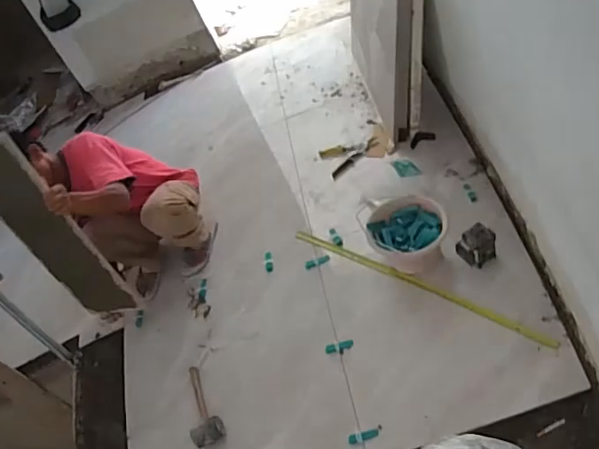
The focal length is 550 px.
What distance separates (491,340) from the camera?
1.42 metres

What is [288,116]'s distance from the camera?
7.636 ft

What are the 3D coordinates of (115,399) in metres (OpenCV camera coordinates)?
(-0.636, 0.542, 1.702)

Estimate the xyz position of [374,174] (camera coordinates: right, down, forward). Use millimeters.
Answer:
(255, -177, 1908)

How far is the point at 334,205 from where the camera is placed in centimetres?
193.8

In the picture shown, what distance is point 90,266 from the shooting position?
1561mm

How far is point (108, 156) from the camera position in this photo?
1.62m

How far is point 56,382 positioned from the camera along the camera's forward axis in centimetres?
208.3

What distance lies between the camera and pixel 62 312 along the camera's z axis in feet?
6.89

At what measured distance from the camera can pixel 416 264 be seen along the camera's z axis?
1599 mm

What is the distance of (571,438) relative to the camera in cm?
121.6
